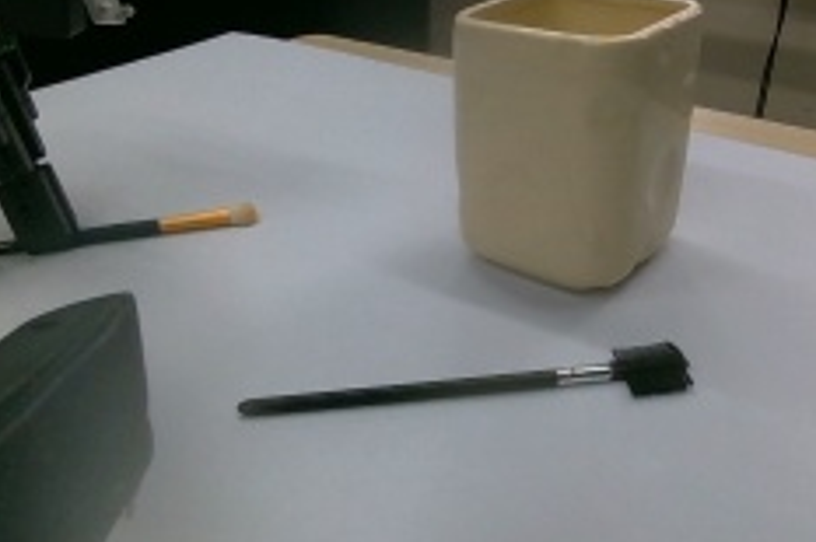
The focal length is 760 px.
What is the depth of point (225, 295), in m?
0.337
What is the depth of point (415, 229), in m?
0.384
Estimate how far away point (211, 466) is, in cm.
24.8
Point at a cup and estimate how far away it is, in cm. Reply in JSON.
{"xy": [576, 50], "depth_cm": 26.9}
